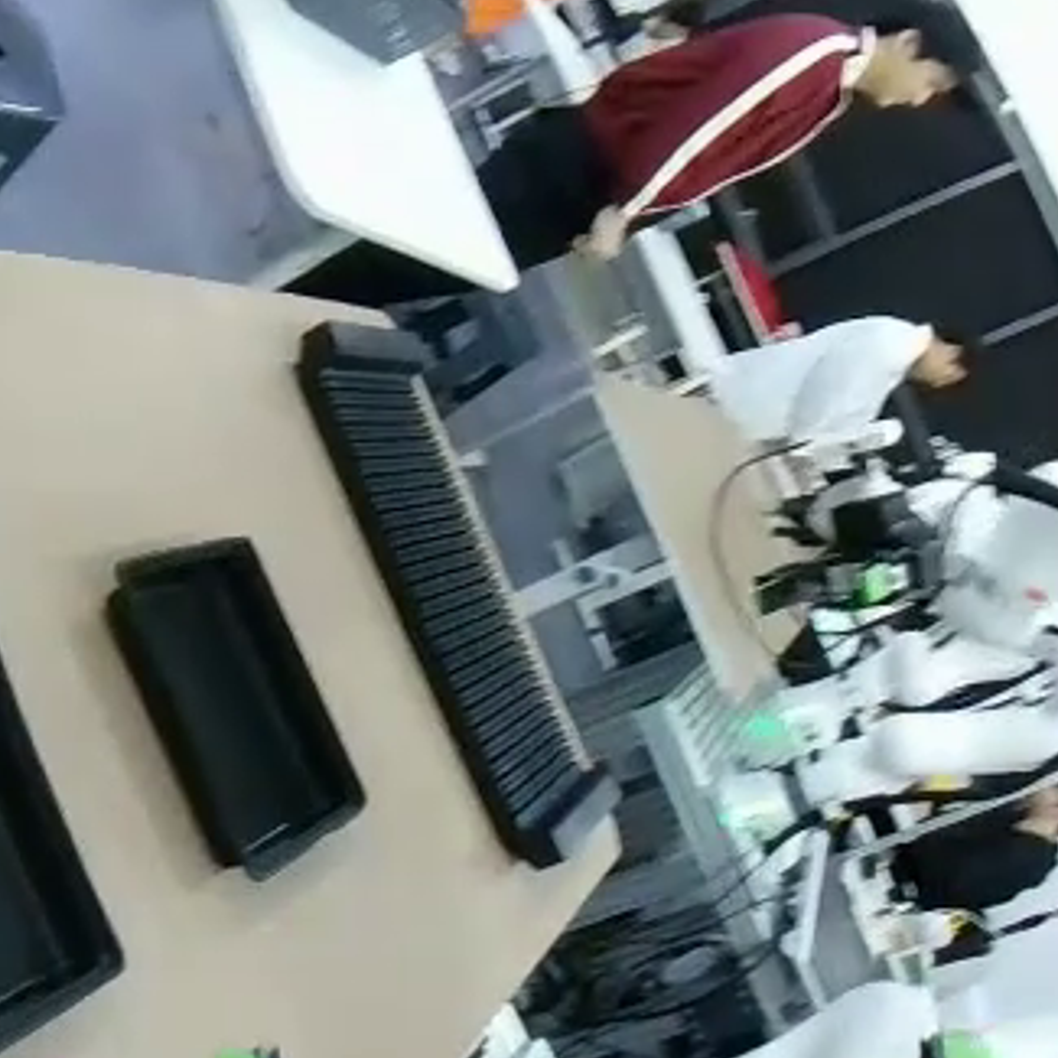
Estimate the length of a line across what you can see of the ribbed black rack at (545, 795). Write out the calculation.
Real span ≈ 48.2 cm
Opposite edges: (343, 327), (574, 852)
Span in pixels = √((574 − 343)² + (852 − 327)²) = 574 px
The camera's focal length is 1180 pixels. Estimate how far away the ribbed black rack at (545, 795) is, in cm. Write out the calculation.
Distance from the camera = focal length × real span / span in pixels = 1180 × 48.2 / 574 = 99.1 cm
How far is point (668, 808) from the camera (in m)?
1.951
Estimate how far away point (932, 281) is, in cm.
478.1
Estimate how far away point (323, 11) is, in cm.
120.7
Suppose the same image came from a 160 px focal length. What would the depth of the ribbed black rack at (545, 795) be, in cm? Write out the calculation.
Distance from the camera = focal length × real span / span in pixels = 160 × 48.2 / 574 = 13.4 cm
